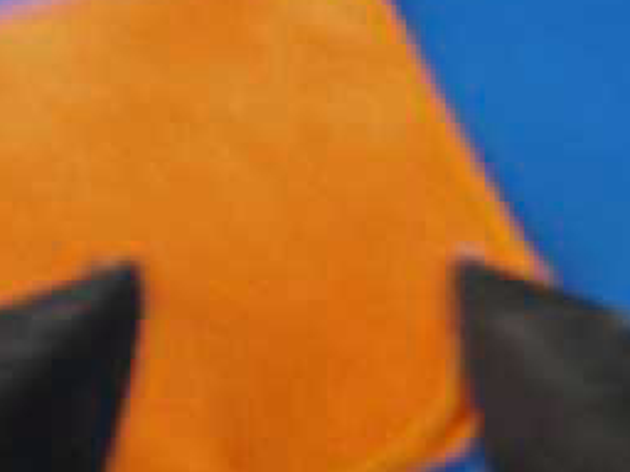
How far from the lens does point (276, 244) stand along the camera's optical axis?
35.6 cm

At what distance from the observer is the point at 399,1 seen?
0.39m

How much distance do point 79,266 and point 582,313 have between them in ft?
0.77

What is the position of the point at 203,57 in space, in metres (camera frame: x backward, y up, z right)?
(-0.380, 0.042, -0.027)

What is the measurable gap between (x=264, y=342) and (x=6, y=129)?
81 mm

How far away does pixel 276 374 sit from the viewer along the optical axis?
341 mm

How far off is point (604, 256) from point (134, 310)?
8.45 inches

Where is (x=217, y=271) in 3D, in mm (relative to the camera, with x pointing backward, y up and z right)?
(-353, -8, -21)

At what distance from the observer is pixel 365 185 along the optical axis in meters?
0.36

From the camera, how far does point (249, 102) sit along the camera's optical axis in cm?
37.4

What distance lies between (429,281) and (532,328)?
22.9 cm

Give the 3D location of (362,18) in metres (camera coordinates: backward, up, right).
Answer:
(-0.384, 0.052, 0.012)

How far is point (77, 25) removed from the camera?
0.38 meters

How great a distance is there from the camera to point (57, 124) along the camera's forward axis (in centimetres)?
37.0

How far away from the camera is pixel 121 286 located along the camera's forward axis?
146 millimetres

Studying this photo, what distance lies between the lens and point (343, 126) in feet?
1.22

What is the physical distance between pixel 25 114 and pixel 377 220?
0.09 meters
